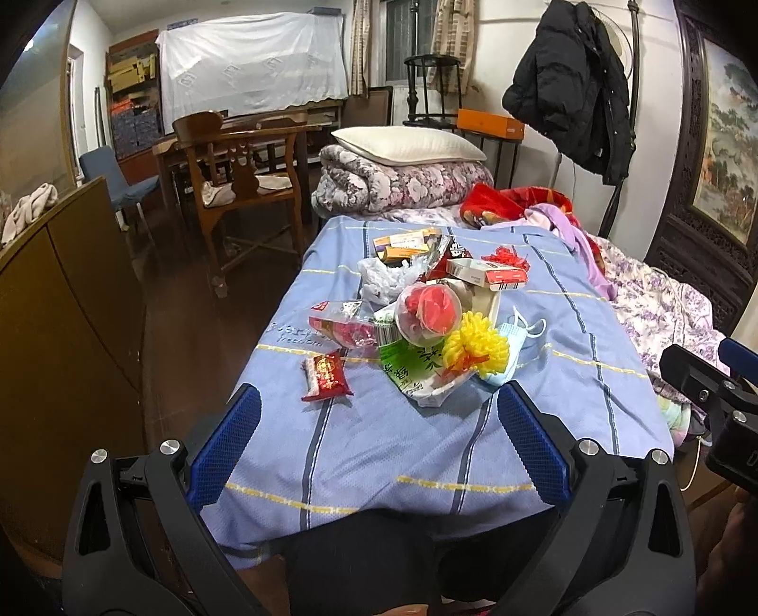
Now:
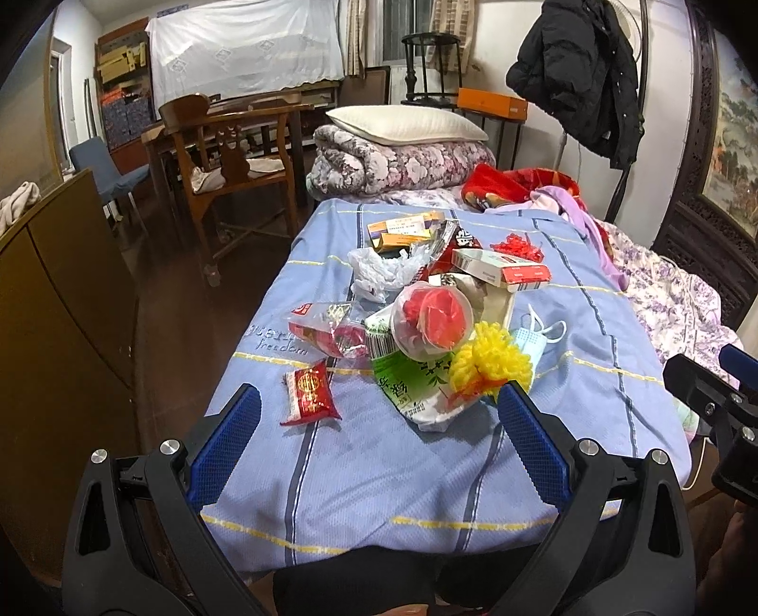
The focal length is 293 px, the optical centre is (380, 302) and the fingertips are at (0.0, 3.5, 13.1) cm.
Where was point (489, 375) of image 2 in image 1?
[474, 353]
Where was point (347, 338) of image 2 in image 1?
[356, 332]
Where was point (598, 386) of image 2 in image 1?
[576, 375]
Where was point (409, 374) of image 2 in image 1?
[410, 360]
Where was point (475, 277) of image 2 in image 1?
[465, 281]
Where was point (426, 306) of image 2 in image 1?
[423, 299]
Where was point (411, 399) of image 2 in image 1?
[412, 381]
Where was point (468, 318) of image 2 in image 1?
[457, 310]
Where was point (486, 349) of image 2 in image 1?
[471, 331]
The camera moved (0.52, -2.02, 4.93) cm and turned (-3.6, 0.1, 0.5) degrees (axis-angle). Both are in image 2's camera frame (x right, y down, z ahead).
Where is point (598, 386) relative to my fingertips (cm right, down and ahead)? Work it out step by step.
In image 1: (576, 375)
Lens distortion: too large to triangulate
Estimated depth: about 21.9 cm
Right of the camera: about 21.3 cm
Down from the camera: about 8.2 cm
Offset = (right, down, depth) - fingertips = (21.3, 8.2, 21.9) - (0.0, 3.5, 13.1) = (21.3, 4.7, 8.8) cm
Is that point where the fingertips would close? no
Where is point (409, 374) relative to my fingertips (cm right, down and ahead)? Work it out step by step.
In image 1: (410, 360)
Lens distortion: small
Corrected for the turn = (410, 360) rotated by (3.6, -0.1, -0.5) degrees = (410, 341)
Parallax in y = 341 - 374 = -33 px
Pixels from centre = 341 - 302 = 39 px
Depth = (focal length * move down - pixels from centre * move ahead) / parallax = (293 * (-2.02) - 39 * 4.93) / (-33) = (-591.86 - 192.27) / (-33) = -784.13 / (-33) = 23.8 cm
Right of the camera: about 2.4 cm
Down from the camera: about 6.0 cm
Offset = (right, down, depth) - fingertips = (2.4, 6.0, 23.8) - (0.0, 3.5, 13.1) = (2.4, 2.5, 10.7) cm
Is that point where the fingertips would close? no
